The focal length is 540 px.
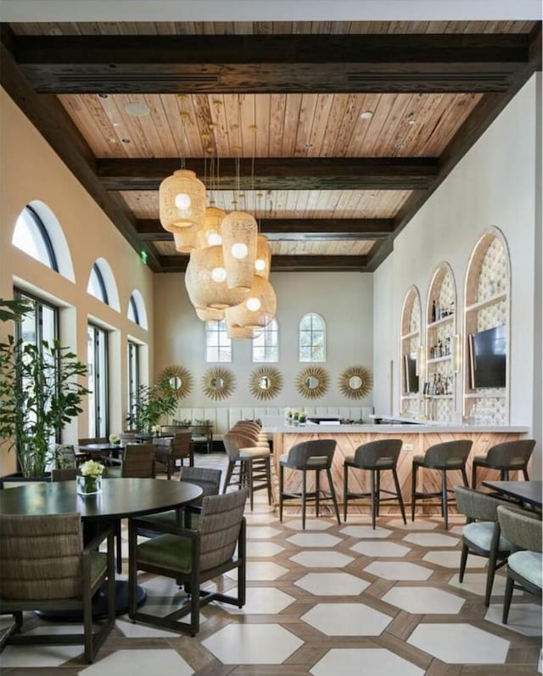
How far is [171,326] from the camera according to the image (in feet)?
42.9

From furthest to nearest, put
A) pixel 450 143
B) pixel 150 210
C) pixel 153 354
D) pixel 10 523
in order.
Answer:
pixel 153 354
pixel 150 210
pixel 450 143
pixel 10 523

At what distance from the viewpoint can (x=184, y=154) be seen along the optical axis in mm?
7113

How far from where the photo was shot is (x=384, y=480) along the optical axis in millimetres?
5922

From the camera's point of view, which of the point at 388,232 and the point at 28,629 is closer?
the point at 28,629

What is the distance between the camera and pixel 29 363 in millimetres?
5082

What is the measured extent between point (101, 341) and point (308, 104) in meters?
5.27

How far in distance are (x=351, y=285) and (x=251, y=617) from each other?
35.1 ft

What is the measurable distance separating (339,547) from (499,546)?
5.04 ft

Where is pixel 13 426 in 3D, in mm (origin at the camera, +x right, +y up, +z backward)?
(-2343, -800, -4914)

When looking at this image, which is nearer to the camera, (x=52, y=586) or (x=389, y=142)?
(x=52, y=586)

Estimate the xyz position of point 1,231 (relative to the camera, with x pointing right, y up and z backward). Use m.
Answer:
(-2.36, 0.92, -4.73)

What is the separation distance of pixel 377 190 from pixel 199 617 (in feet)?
22.2

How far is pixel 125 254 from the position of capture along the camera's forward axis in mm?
10039

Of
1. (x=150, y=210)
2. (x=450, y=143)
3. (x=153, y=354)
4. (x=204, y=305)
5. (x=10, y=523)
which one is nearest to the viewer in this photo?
(x=10, y=523)

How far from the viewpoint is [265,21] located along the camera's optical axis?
4.07 metres

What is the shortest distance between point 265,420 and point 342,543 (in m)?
6.41

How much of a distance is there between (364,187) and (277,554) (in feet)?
17.0

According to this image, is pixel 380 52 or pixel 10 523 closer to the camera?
pixel 10 523

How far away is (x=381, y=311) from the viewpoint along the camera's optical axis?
40.0 ft

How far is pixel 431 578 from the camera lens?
12.3 feet

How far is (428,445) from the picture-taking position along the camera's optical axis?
574 centimetres

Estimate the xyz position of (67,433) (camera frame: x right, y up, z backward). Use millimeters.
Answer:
(-2618, -1230, -6953)
